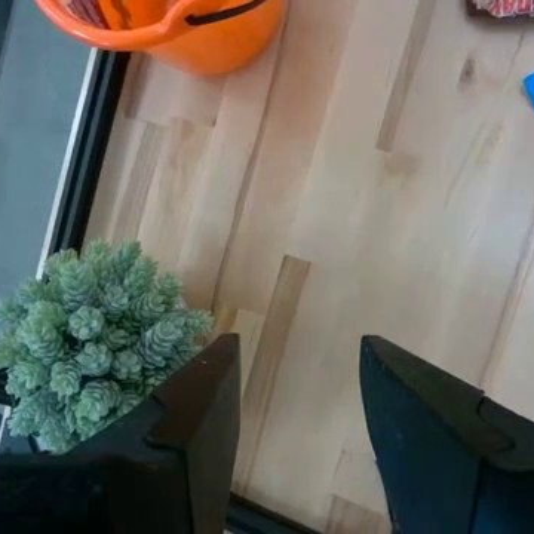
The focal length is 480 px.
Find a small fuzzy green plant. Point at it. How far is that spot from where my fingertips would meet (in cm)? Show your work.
Where the fingertips would meet: pixel (302, 355), depth ≈ 11.0 cm
Small fuzzy green plant: pixel (103, 333), depth ≈ 29.6 cm
Forward = object depth − fingertip depth = 29.6 − 11.0 = 18.6 cm
Right of the fingertips ≈ -10.6 cm
Down from the fingertips ≈ 1.9 cm
Total distance = √(forward² + right² + down²) = √(18.6² + (-10.6)² + 1.9²) = 21.5 cm
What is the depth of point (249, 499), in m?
0.395
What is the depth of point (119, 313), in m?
0.304
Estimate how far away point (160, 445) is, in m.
0.059
